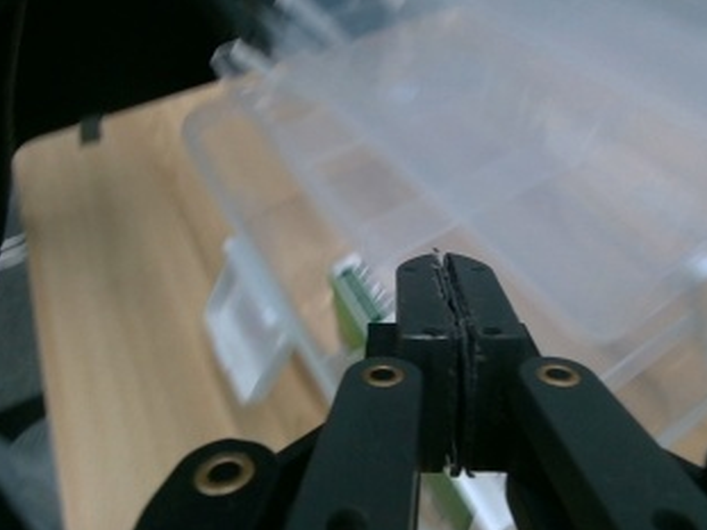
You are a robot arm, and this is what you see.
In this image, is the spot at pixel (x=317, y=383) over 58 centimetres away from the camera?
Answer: Nope.
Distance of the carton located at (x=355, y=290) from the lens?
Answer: 23.4 centimetres.
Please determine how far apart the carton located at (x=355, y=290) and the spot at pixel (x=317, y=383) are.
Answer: 10.1 centimetres.
